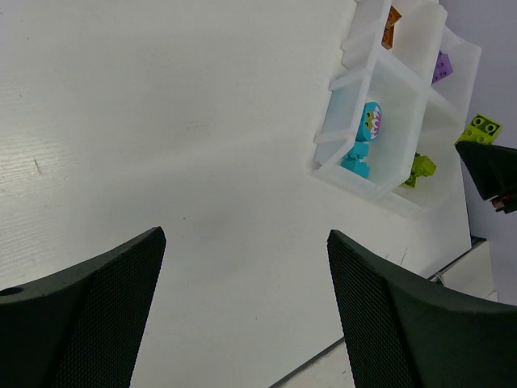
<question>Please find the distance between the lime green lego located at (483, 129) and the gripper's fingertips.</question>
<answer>39.5 cm</answer>
